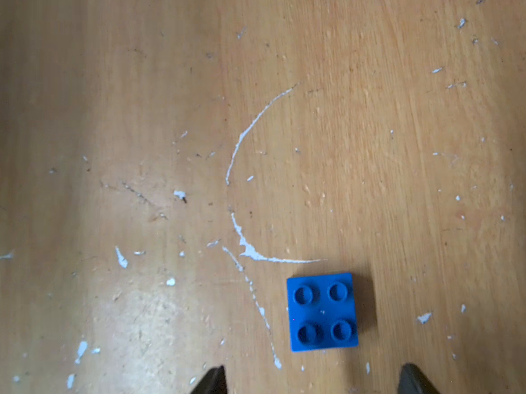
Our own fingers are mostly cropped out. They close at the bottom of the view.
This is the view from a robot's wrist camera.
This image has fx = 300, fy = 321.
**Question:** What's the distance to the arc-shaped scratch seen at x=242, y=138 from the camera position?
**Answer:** 6.8 in

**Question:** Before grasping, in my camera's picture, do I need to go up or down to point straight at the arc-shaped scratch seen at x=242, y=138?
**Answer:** up

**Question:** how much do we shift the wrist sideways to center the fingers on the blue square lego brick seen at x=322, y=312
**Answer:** right 0.3 in

